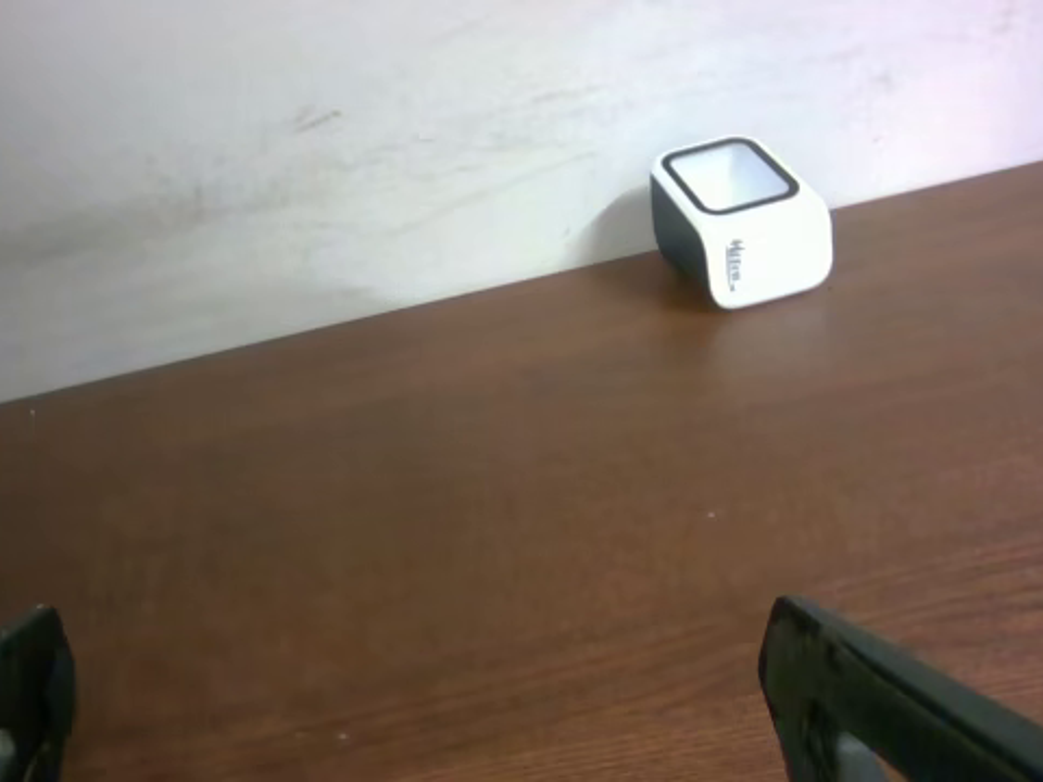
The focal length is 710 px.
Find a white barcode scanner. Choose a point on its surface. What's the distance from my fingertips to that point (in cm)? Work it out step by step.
Where the fingertips would meet: pixel (416, 643), depth: about 9.5 cm
White barcode scanner: pixel (739, 218), depth: about 48.8 cm
Ahead = object depth - fingertip depth = 48.8 - 9.5 = 39.3 cm
Right of the fingertips: about 22.0 cm
Down from the fingertips: about -15.6 cm
Total distance = sqrt(ahead^2 + right^2 + down^2) = sqrt(39.3^2 + 22.0^2 + (-15.6)^2) = 47.7 cm
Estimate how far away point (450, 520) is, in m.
0.382
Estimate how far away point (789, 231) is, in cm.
48.5
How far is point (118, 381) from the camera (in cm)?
64.6
